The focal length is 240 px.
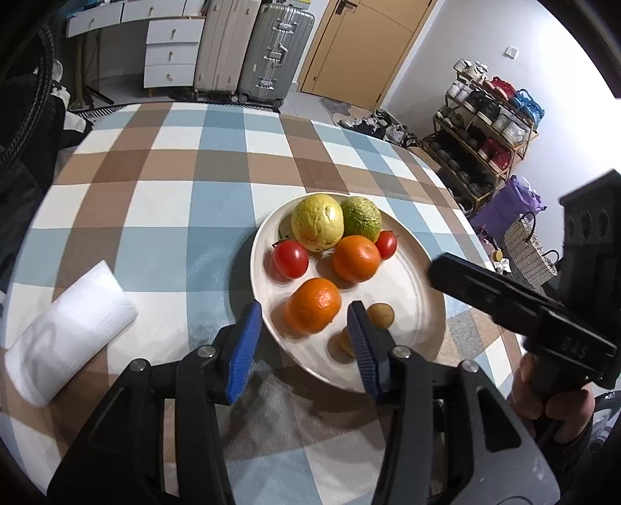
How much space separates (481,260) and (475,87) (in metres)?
1.495

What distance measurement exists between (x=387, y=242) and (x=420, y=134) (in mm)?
2118

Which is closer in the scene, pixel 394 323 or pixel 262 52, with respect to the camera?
pixel 394 323

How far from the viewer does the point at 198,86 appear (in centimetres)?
117.0

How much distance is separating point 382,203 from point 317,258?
6.35 inches

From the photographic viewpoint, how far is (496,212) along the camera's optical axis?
1046 mm

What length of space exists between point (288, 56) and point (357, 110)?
3.720 feet

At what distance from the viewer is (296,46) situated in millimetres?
1108

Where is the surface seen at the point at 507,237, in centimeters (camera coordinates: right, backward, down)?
(96.1, -82.6, -2.8)

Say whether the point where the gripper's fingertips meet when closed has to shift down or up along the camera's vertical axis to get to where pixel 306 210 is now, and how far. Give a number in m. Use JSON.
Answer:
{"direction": "up", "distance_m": 0.062}

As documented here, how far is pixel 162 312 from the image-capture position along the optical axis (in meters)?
0.149

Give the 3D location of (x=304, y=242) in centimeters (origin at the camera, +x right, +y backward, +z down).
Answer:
(0.0, -20.2, -0.1)

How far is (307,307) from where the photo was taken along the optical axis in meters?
0.148

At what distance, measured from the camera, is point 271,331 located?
0.467 ft

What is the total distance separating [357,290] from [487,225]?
1.391 m

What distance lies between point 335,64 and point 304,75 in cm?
30.3

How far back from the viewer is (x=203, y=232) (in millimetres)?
202

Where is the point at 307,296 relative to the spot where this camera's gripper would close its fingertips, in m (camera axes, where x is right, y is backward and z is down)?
(0.002, -0.020, -0.001)

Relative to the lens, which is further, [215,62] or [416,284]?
[215,62]

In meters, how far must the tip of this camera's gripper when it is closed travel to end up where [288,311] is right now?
0.028

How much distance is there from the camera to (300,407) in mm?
142

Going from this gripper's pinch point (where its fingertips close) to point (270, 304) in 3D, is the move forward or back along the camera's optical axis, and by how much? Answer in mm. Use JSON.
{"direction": "forward", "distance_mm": 46}

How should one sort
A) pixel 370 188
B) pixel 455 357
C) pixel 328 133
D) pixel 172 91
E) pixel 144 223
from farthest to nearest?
pixel 172 91
pixel 328 133
pixel 370 188
pixel 455 357
pixel 144 223

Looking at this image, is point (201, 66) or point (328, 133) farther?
point (201, 66)

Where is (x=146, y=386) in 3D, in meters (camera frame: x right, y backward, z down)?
(-0.051, -0.055, 0.046)

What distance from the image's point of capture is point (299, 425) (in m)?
0.133

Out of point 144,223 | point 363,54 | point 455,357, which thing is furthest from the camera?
point 363,54
